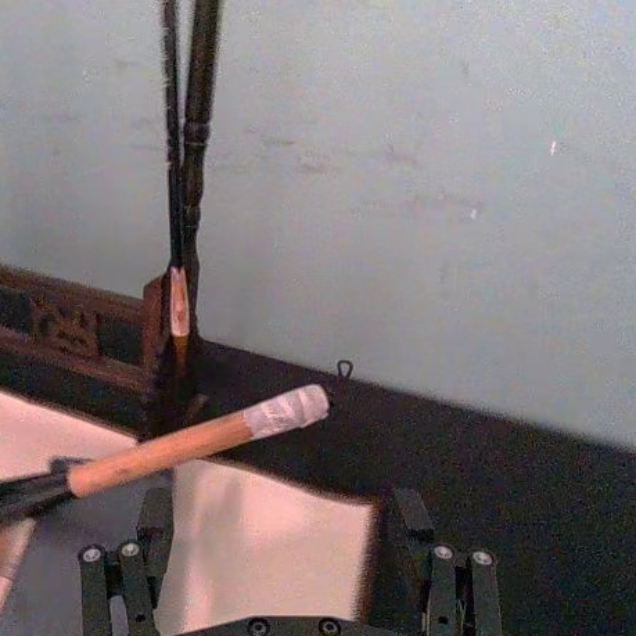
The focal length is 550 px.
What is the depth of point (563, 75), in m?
0.34
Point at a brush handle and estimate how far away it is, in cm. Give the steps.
Location: (298, 408)
Opposite edges: (70, 484), (326, 399)
Apparent span = √((326 - 70)² + (484 - 399)²) = 270 px
Physical span ≈ 11.5 cm
Depth = focal length · physical span / apparent span = 550 · 11.5 / 270 = 23.4 cm
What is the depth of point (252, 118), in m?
0.41
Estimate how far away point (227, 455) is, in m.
0.36
